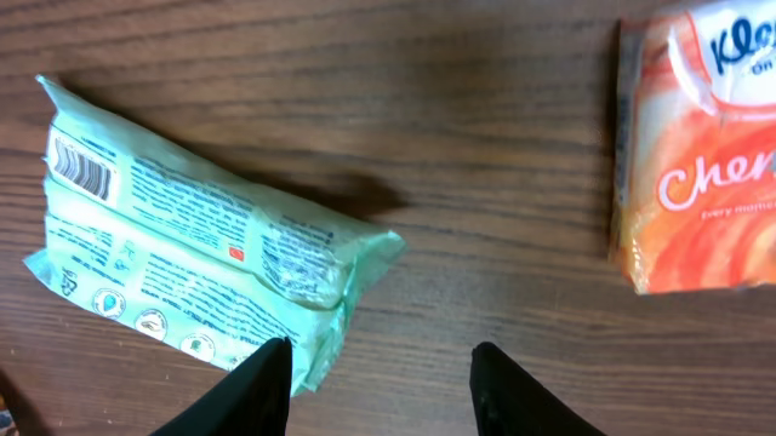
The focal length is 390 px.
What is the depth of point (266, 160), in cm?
13.8
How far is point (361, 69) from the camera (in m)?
0.122
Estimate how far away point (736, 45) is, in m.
0.085
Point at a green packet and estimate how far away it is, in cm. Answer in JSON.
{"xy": [216, 262], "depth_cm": 13.2}
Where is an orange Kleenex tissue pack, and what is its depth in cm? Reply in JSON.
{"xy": [694, 224], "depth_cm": 10.1}
